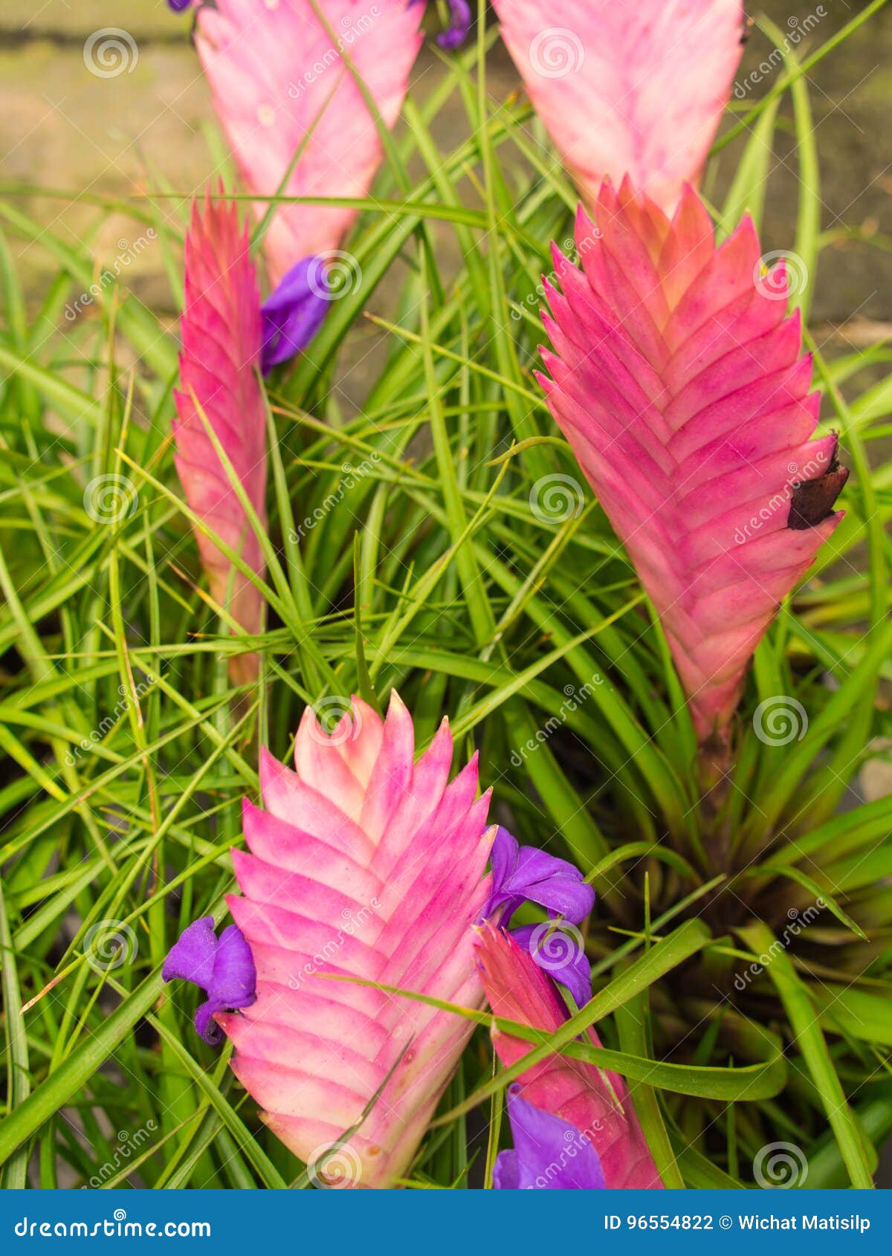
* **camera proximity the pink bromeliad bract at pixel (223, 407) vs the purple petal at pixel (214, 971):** purple petal
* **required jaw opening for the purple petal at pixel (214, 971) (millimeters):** 28
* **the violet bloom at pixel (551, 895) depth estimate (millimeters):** 317
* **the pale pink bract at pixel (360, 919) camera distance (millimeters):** 285
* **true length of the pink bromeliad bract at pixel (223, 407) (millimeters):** 139
